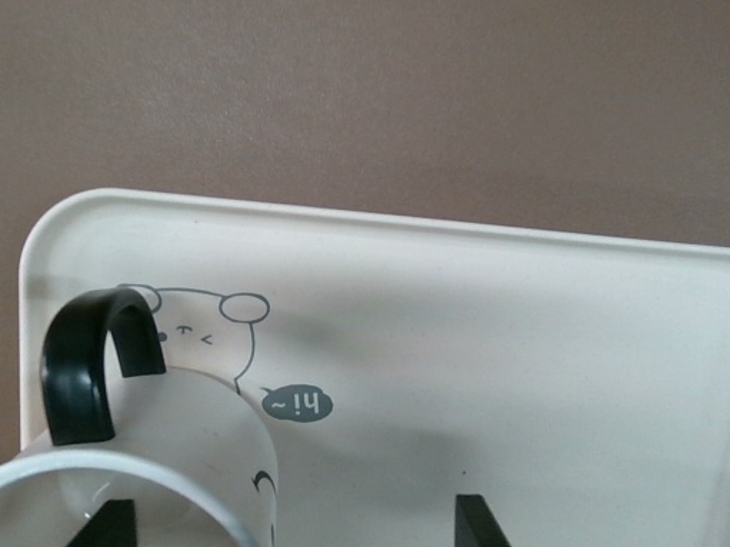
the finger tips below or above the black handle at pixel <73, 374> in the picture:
below
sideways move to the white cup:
3 cm left
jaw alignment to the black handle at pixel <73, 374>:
6 cm left, then 4 cm up
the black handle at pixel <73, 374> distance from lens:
15 cm
